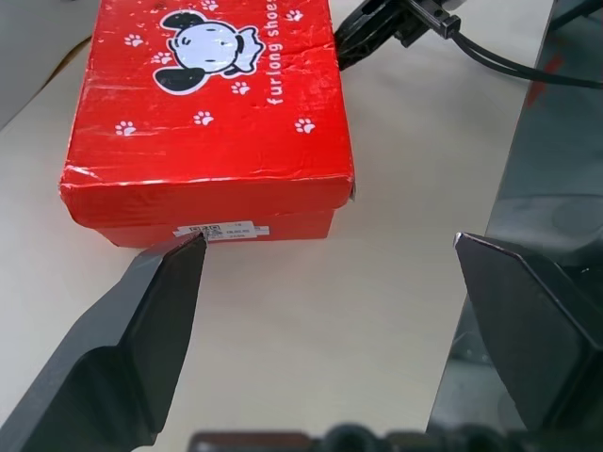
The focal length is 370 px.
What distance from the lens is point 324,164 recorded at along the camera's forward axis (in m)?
0.19

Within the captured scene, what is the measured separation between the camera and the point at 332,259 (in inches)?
9.70

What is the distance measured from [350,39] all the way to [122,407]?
275mm

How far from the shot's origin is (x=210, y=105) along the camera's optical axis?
0.20 meters

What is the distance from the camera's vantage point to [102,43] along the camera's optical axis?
213 mm

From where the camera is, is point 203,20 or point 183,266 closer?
point 183,266

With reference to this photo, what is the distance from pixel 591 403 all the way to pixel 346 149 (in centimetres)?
15.2

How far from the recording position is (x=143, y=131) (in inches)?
7.54

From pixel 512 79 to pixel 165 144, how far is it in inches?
11.58

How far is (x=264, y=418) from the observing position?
0.678 feet

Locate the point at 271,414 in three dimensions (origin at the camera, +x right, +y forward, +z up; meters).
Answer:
(-0.016, 0.208, -0.105)

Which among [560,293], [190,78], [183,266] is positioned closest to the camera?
[560,293]

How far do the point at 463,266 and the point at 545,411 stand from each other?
38 mm

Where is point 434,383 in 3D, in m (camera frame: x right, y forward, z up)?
(0.079, 0.217, -0.092)

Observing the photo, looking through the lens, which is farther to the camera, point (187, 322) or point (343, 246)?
point (343, 246)

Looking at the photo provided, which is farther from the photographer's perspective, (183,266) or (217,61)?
(217,61)

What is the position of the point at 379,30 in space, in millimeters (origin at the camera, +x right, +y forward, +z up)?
(57, 266, 143)

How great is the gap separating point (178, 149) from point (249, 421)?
0.501ft

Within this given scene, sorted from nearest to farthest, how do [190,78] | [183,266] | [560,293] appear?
[560,293] → [183,266] → [190,78]

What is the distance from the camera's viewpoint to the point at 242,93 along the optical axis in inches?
8.11

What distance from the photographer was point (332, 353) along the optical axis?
0.22 m

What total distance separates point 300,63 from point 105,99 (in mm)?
109

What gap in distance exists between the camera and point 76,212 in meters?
0.18
